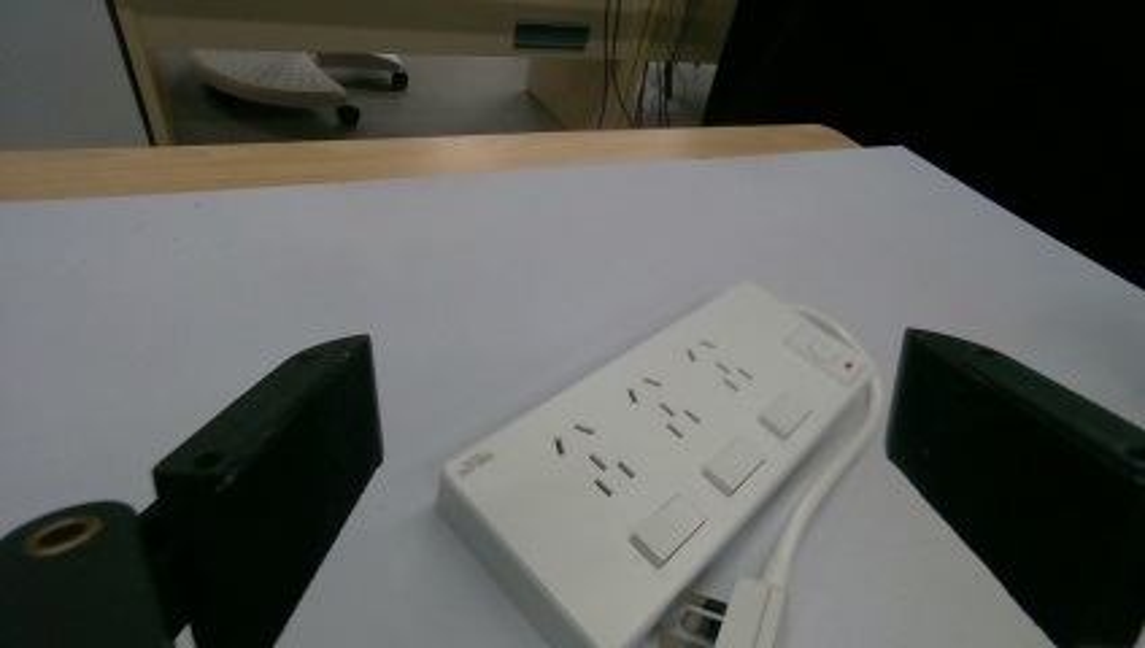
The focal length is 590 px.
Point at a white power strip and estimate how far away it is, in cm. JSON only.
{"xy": [598, 500], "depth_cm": 21.1}
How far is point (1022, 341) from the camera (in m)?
0.40
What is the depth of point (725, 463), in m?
0.23
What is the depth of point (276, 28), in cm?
120.5
